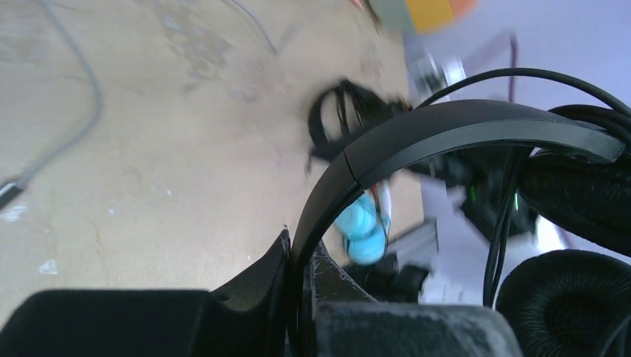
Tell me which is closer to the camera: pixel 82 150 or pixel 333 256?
pixel 82 150

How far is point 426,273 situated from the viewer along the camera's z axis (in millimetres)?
631

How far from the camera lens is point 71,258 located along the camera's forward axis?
37.0cm

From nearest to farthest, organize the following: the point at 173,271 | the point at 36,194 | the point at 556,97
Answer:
1. the point at 36,194
2. the point at 173,271
3. the point at 556,97

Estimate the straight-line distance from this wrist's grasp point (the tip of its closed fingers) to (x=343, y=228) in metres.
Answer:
0.481

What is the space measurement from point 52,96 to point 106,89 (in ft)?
0.178

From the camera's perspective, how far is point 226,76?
1.627 feet

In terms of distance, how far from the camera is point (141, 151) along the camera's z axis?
418mm

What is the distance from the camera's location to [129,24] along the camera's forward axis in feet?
1.335

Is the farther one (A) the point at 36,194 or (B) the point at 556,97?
(B) the point at 556,97

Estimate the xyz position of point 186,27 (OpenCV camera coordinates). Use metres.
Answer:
(-0.192, -0.221, 0.454)

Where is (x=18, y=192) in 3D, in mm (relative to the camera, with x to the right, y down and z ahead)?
(-320, 11, 335)

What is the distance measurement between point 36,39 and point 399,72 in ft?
2.252

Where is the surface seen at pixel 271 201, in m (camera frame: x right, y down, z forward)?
(-0.085, 0.035, 0.553)

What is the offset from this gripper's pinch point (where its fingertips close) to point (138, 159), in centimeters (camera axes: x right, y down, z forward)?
(-23.0, -5.4, 26.8)

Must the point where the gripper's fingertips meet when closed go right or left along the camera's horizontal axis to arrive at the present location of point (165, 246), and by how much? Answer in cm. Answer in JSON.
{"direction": "left", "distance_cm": 20.6}

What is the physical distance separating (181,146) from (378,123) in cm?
27.6

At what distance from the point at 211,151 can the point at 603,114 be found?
1.507 ft

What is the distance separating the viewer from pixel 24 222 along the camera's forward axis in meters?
0.344

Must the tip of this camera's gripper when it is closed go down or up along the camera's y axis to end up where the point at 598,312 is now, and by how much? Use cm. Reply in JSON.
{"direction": "down", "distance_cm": 3.2}

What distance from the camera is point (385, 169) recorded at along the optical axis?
0.084 metres

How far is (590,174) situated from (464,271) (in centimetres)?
85.5

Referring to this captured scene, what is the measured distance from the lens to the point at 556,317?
0.143 meters

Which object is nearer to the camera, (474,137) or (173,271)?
(474,137)

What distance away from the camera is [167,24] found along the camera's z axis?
1.436ft

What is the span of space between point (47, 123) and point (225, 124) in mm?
214

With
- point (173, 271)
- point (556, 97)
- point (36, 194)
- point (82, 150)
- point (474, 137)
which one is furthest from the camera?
point (556, 97)
